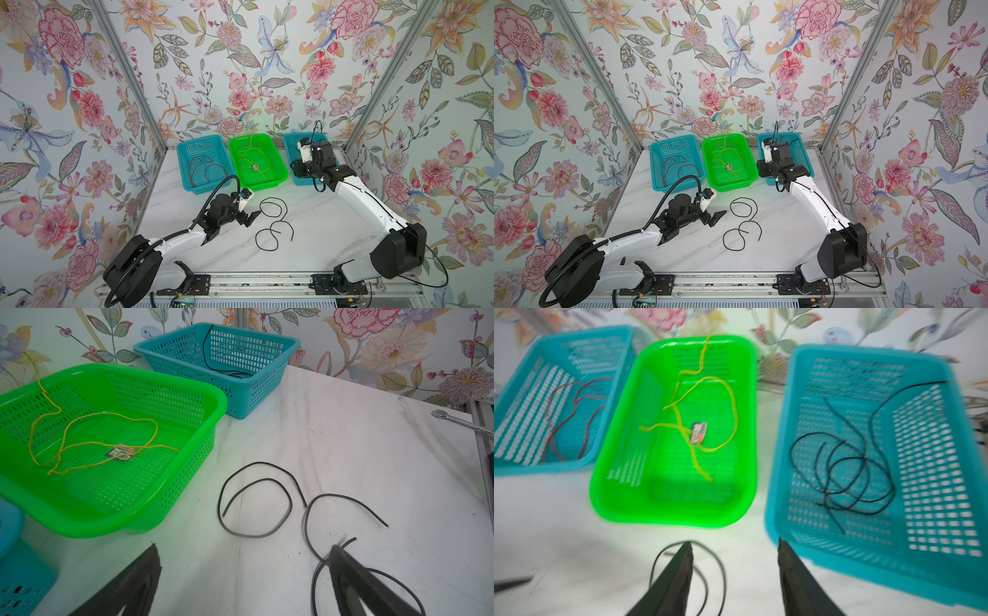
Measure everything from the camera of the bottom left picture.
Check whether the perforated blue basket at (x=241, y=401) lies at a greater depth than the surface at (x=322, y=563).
yep
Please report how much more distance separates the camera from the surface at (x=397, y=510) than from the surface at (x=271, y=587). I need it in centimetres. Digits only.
5.7
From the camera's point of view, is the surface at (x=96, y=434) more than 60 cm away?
nope
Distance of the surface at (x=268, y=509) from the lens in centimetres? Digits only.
26.1
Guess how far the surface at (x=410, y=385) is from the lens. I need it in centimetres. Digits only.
50.0
